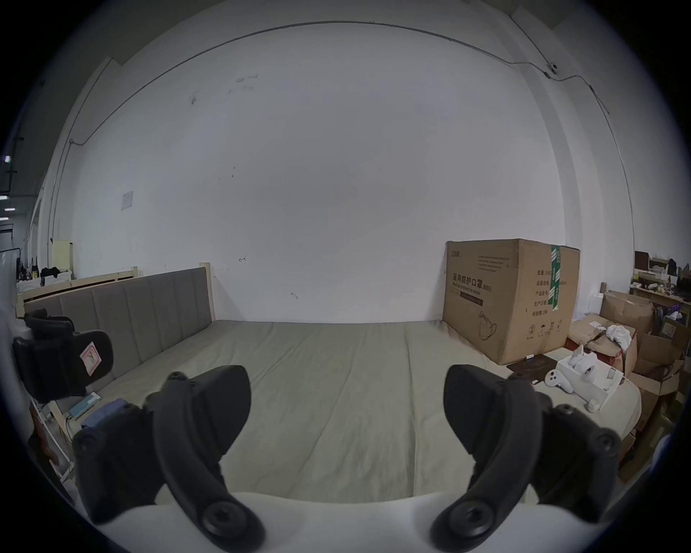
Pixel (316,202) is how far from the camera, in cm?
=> Approx. 113 cm
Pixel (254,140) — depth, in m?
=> Approx. 1.06 m
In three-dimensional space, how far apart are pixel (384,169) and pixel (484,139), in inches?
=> Approx. 34 in
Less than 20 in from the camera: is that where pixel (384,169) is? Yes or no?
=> No
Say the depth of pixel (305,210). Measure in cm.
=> Approx. 113 cm
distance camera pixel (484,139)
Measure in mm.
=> Approx. 1043 mm
